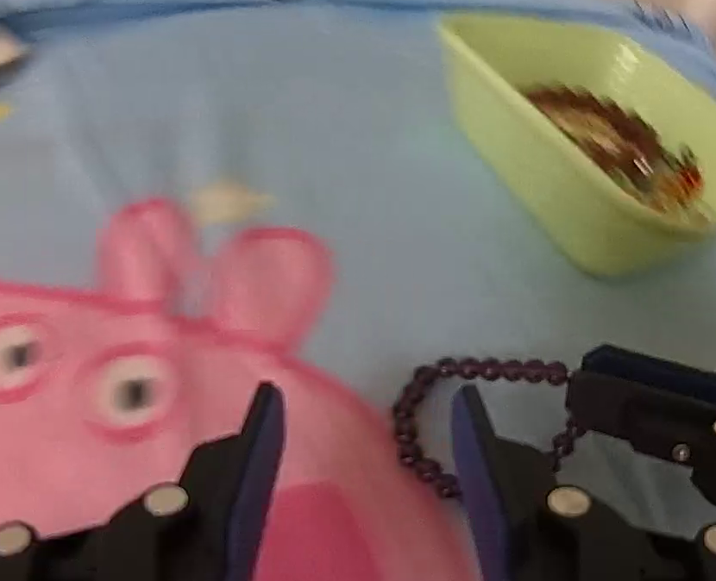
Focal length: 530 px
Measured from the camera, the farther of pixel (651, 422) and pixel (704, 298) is pixel (704, 298).
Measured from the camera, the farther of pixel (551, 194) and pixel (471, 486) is pixel (551, 194).
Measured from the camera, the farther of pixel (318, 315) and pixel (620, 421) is pixel (318, 315).
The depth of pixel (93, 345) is 15.7 cm.
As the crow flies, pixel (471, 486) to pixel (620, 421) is 5.9 cm.
